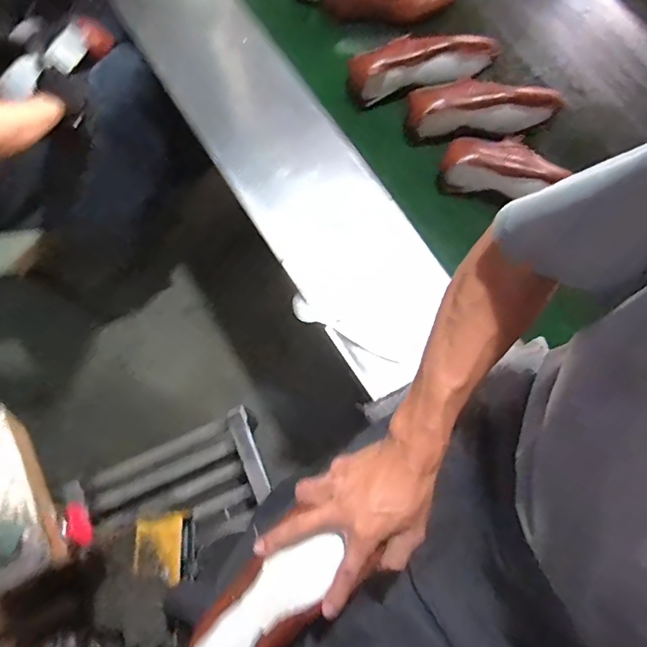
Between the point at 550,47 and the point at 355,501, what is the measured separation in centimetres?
104.3

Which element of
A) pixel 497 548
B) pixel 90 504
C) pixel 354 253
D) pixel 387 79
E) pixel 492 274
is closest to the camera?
pixel 492 274

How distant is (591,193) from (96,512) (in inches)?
45.66

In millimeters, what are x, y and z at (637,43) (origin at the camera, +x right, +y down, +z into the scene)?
(658, -586, 942)

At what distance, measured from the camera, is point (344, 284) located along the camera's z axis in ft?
2.445

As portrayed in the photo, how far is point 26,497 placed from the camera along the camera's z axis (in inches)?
23.24

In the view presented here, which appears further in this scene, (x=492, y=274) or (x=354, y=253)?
(x=354, y=253)

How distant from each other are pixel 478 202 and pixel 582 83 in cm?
35.3

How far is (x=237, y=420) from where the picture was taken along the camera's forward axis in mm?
1125

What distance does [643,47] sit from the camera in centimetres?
94.3

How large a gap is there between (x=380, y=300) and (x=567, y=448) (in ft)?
1.414

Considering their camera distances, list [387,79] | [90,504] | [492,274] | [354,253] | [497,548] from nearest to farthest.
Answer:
[492,274], [497,548], [354,253], [387,79], [90,504]

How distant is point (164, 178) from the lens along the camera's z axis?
3.300 feet

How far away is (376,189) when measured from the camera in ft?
2.639

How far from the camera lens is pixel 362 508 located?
41.6 cm

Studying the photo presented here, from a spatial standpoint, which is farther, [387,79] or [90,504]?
[90,504]

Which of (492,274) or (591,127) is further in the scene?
(591,127)

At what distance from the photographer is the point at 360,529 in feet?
1.343

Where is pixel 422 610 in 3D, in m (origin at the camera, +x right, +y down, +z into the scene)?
(0.111, 0.321, 0.504)

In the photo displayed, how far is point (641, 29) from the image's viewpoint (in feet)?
3.093

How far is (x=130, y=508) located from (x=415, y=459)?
89.2 cm

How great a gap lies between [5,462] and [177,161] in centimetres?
68.5

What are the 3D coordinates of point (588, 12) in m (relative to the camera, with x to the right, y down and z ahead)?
(0.560, -0.657, 0.951)
